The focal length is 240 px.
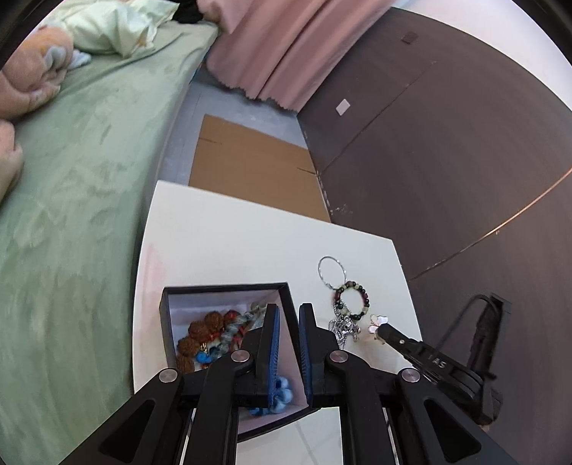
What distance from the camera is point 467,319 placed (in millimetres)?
515

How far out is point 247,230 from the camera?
0.913 feet

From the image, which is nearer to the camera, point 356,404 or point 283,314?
point 356,404

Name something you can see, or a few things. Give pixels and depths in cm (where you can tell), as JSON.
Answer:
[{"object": "grey-blue braided cord", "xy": [232, 328]}, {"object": "green sheet", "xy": [76, 176]}, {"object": "butterfly", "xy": [377, 320], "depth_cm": 26.2}, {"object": "black box", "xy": [225, 288], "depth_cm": 16.9}, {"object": "pink curtain", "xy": [278, 42]}, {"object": "dark panelled wall", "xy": [438, 156], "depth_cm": 69.1}]

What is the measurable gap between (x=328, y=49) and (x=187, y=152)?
106.5 centimetres

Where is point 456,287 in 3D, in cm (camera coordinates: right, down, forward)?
(53.2, 15.9, 57.7)

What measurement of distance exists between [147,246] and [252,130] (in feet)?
3.920

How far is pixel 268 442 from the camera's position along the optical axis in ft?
0.502

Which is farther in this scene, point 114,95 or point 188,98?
point 188,98

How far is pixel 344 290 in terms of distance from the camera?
305 mm

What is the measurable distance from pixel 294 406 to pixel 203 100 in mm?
1470

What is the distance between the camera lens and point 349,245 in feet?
1.223

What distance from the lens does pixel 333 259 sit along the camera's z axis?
0.337 metres

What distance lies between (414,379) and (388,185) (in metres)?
0.940

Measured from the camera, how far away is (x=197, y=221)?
0.810 ft

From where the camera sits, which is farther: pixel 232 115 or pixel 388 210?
pixel 232 115

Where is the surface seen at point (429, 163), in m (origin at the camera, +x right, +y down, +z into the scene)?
(0.527, -0.265, 0.723)

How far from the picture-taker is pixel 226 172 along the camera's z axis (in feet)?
3.139
